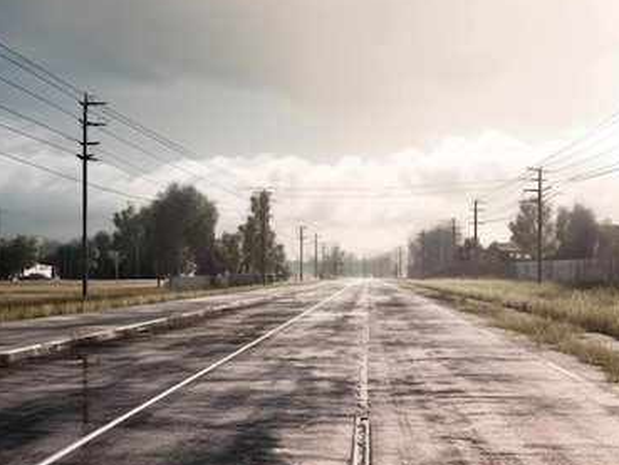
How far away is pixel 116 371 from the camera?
13.6m

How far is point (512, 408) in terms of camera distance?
373 inches

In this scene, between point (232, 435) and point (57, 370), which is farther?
point (57, 370)

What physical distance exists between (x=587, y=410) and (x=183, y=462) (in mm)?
5435

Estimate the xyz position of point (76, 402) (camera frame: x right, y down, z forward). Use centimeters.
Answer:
(-322, 236, 1034)

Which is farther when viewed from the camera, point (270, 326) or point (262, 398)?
point (270, 326)

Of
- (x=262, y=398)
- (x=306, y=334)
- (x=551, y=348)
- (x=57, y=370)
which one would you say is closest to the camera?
(x=262, y=398)

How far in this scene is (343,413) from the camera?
9.19m

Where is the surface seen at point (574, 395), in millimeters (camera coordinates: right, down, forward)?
(3925, 2412, 10542)

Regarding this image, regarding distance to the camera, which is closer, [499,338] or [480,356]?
[480,356]

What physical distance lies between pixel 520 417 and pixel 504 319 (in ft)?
59.5

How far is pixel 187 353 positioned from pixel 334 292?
162 feet

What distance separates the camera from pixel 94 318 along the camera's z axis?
27.5 meters

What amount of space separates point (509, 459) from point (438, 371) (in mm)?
6404

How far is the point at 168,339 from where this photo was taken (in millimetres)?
20321

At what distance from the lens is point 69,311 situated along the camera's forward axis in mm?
31213

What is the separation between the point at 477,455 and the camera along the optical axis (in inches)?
273

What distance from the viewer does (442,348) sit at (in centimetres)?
1734

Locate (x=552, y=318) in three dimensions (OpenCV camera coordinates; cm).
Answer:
(934, 329, 2745)

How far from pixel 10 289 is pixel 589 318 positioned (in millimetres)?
61267

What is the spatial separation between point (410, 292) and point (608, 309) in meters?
37.0

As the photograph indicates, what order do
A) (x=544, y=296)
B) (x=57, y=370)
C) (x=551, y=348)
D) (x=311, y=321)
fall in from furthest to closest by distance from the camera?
1. (x=544, y=296)
2. (x=311, y=321)
3. (x=551, y=348)
4. (x=57, y=370)

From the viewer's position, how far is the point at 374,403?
32.6ft
